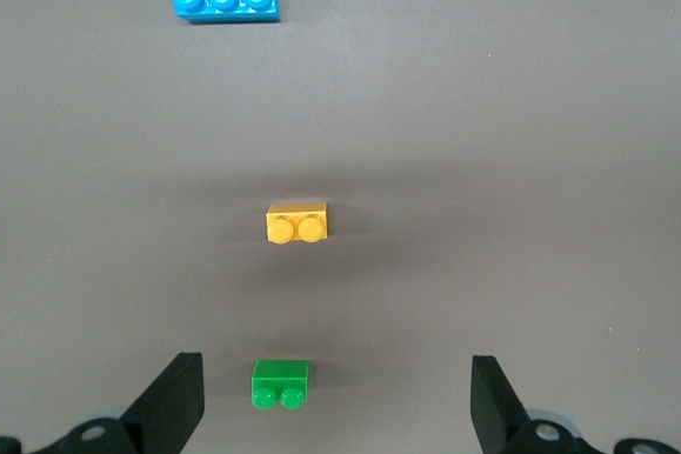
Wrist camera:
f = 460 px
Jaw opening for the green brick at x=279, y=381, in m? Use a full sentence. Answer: The width across the green brick at x=279, y=381 works out to 0.062 m.
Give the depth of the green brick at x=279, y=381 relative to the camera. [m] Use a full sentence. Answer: The green brick at x=279, y=381 is at a depth of 0.518 m.
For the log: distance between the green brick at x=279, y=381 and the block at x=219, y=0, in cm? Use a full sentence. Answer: The actual distance between the green brick at x=279, y=381 and the block at x=219, y=0 is close to 40.6 cm.
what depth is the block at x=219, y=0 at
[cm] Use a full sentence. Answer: The distance between the lens and the block at x=219, y=0 is 41.7 cm.
